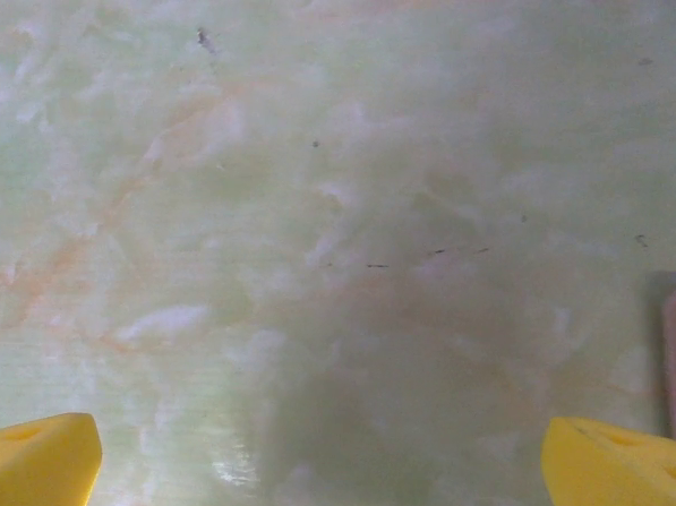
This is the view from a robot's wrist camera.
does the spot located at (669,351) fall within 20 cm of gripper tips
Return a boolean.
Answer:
True
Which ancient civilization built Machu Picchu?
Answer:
Machu Picchu was built by the Inca in the 15th century.
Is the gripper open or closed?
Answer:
It is open.
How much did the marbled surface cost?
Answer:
The photo can't tell.
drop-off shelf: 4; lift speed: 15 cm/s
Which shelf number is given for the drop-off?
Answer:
Shelf 4
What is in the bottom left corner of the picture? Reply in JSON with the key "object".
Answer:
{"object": "yellow gripper finger"}
